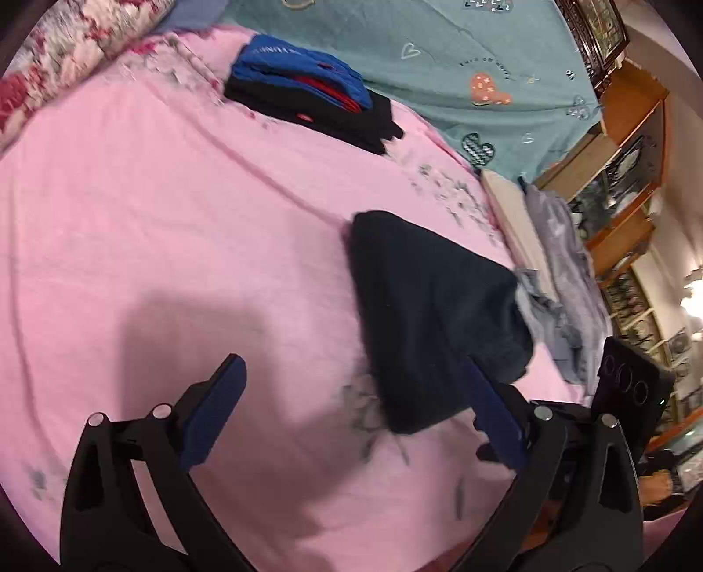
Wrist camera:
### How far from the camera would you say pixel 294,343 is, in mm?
About 169 mm.

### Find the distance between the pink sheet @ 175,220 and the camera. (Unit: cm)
16.5 cm, roughly.

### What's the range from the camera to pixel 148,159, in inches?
6.7 in or so.

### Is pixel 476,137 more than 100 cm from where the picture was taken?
no

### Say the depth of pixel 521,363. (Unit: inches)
Estimated at 8.9 in.

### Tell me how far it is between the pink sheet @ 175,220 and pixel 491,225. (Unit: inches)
approx 27.3 in

